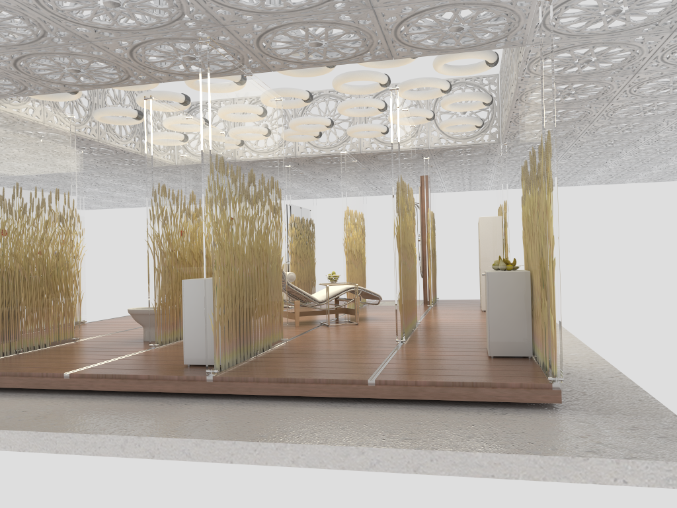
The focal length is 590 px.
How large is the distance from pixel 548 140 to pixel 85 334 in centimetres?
602

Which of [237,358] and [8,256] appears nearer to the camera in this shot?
[237,358]

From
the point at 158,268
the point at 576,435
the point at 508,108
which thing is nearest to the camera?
the point at 576,435

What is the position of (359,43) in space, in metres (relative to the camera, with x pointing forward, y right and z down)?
(5.74, 0.21, -2.06)

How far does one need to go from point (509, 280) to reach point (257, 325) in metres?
2.26

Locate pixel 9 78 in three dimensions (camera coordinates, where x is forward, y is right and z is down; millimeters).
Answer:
(5969, -3349, -1787)

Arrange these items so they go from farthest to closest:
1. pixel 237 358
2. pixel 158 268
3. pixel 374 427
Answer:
pixel 158 268
pixel 237 358
pixel 374 427

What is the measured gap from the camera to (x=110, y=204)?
60.7 ft

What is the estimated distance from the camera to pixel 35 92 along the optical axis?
6.50m

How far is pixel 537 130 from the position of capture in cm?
423

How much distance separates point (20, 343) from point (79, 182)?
140 inches

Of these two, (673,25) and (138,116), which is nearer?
(673,25)

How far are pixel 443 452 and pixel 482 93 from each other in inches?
238

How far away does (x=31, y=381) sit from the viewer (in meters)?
4.76

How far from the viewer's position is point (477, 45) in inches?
211

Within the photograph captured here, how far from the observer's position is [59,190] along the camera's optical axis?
6493mm

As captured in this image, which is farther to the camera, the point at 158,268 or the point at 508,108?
the point at 508,108

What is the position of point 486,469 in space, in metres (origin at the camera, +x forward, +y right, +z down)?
(3.07, 0.78, 1.13)

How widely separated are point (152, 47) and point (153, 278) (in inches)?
90.6

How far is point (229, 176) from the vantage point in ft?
15.9

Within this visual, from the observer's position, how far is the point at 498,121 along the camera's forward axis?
33.4 feet

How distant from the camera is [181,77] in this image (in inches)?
242

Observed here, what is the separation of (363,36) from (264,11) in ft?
3.18
